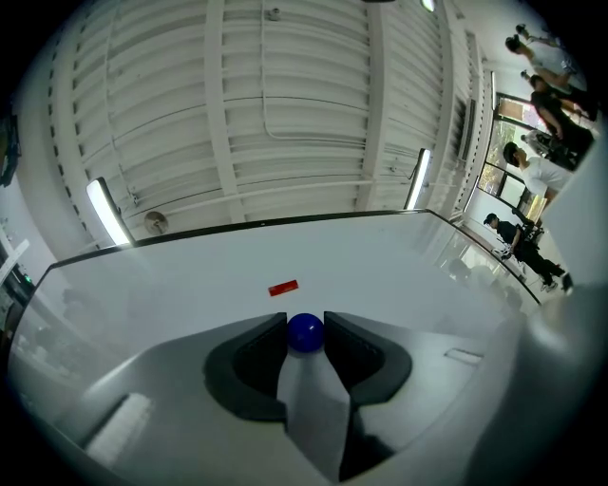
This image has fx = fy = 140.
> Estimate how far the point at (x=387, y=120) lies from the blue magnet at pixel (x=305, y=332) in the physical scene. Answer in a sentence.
In the real scene, the blue magnet at pixel (x=305, y=332) and the point at (x=387, y=120) are separated by 188.5 cm, point to point.
